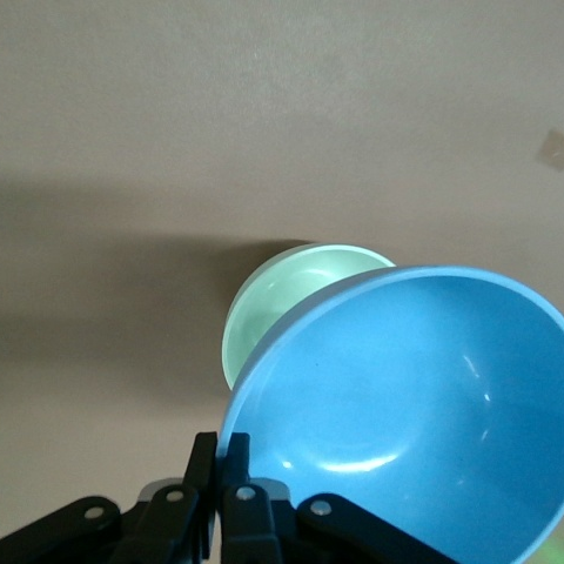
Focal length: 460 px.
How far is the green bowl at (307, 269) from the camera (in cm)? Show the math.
True size ≈ 10.6 cm
Edge pixels: (222, 344), (354, 245)
Apparent size = √((354 - 222)² + (344 - 245)²) = 165 px
Depth = focal length × true size / apparent size = 460 × 10.6 / 165 = 29.6 cm
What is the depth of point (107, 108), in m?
0.272
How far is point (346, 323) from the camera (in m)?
0.177
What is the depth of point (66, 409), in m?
0.338
